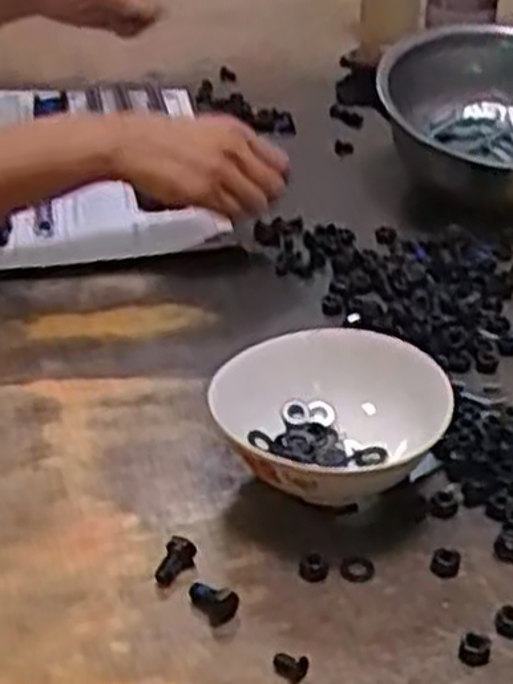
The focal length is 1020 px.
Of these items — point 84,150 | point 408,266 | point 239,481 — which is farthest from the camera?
point 408,266

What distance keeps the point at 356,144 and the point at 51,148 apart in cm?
45.7

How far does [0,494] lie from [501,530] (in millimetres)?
299

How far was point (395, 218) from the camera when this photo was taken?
3.139 feet

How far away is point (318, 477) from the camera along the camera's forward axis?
0.554 m

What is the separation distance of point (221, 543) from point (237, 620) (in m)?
0.062

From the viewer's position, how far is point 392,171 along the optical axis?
1.011 m

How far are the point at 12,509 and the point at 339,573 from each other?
0.199 metres

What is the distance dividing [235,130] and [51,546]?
1.211 ft

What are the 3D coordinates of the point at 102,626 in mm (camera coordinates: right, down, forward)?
(-80, 147, 525)

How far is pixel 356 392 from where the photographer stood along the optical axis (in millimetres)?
655

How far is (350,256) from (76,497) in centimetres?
36.0

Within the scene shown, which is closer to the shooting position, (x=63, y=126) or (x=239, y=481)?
(x=239, y=481)

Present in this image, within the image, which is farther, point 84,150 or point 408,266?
point 408,266

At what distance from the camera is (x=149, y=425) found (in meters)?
0.679

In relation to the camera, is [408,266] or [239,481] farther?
[408,266]

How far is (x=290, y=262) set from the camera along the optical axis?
869 mm

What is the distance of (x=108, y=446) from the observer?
2.151 feet

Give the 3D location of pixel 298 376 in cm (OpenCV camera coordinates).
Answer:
(2.7, 2.2, 65.2)

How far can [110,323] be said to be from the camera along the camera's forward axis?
79.2 cm

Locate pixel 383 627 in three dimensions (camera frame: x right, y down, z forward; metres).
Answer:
(0.067, 0.151, 0.524)

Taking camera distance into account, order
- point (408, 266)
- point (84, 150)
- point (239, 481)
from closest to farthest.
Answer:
point (239, 481) → point (84, 150) → point (408, 266)

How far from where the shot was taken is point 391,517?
598 millimetres
